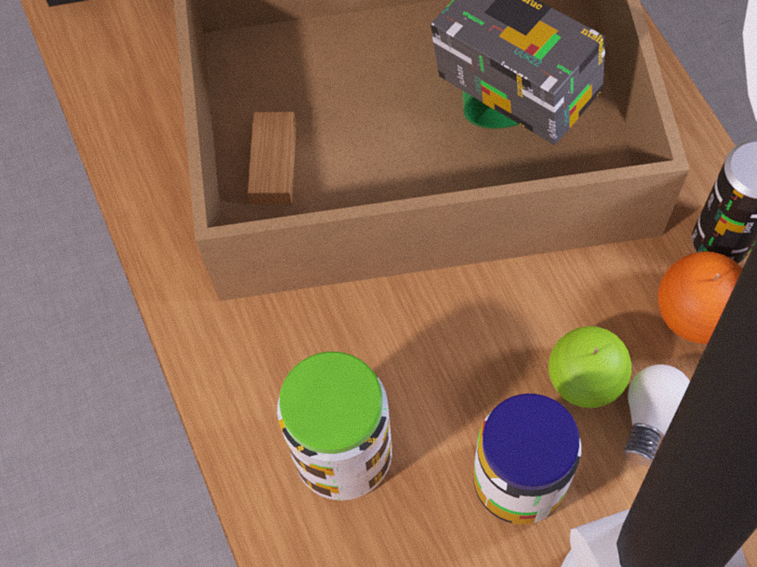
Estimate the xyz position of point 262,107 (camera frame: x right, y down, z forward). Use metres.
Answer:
(-0.111, -0.168, 1.116)

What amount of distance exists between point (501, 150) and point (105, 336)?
0.978 metres

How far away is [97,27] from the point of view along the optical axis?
1165 millimetres

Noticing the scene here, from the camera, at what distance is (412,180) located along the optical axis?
1.077 metres

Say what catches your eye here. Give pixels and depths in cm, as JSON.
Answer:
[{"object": "box", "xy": [521, 60], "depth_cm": 93.6}, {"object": "bulb", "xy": [652, 410], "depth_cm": 93.6}]

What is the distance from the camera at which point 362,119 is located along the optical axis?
1107 millimetres

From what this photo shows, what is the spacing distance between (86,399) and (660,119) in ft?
3.763

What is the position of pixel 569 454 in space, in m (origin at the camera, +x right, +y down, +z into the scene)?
(0.139, 0.124, 0.849)

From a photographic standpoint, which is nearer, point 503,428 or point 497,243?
point 503,428

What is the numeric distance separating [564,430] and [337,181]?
349 mm

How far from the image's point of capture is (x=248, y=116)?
111.3 cm

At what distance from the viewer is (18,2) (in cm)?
214.7

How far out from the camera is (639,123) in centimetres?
103.1

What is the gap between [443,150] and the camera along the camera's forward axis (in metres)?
1.089

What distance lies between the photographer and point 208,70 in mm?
1136

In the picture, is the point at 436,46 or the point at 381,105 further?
the point at 381,105

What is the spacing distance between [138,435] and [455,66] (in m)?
1.003

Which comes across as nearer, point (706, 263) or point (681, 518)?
point (681, 518)
